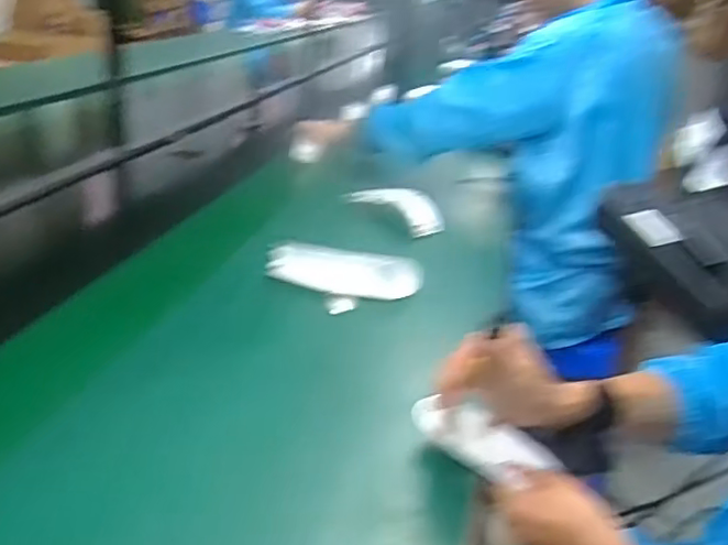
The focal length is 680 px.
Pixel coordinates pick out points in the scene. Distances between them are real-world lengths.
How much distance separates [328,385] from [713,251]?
505mm

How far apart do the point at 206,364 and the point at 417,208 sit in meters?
0.51

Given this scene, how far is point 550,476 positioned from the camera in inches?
24.34

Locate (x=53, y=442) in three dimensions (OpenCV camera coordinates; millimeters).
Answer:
(-299, 163, 654)

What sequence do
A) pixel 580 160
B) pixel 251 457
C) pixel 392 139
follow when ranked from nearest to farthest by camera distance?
pixel 251 457 < pixel 580 160 < pixel 392 139

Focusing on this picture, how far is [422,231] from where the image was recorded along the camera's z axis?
1.13 metres

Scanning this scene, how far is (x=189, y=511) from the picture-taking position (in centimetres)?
68.8

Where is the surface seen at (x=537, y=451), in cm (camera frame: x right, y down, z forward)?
(16.7, 17.3, 65.7)

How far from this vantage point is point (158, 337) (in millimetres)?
770

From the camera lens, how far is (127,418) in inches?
27.32

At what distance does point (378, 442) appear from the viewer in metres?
0.72

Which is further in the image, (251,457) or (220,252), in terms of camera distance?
(220,252)

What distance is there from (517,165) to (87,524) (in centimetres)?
102.2

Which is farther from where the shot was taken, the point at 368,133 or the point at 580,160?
the point at 368,133

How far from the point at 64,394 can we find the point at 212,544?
0.692 feet

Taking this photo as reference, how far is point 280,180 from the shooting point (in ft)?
4.88

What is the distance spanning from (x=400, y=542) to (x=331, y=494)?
0.08m

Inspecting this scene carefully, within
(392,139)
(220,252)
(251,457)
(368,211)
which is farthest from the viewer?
(392,139)

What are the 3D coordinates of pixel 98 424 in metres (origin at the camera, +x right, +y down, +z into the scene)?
(-0.266, 0.152, 0.680)

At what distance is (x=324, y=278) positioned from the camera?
0.93 metres

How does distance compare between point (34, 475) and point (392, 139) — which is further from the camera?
point (392, 139)

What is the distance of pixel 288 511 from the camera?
696 mm

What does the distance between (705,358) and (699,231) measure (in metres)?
0.41
